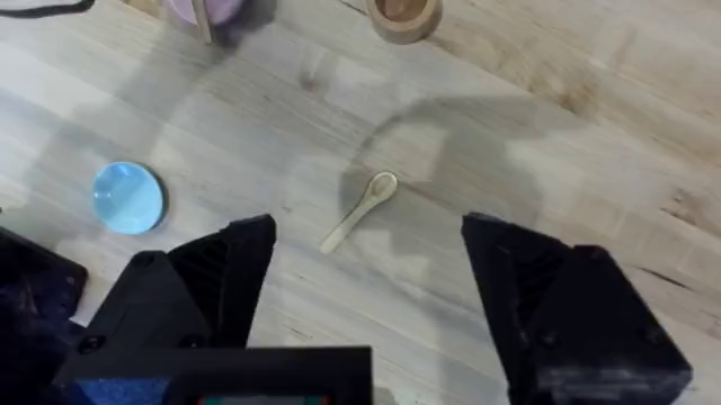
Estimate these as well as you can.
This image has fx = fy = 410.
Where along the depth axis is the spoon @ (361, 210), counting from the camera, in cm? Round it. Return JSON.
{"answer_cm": 43}
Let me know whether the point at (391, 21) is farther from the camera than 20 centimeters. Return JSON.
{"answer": true}
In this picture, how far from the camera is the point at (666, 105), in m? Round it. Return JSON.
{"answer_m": 0.38}
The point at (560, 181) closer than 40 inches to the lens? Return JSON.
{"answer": true}
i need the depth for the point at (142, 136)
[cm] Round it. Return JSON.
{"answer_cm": 43}
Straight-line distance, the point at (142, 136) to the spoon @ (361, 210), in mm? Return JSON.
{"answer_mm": 243}
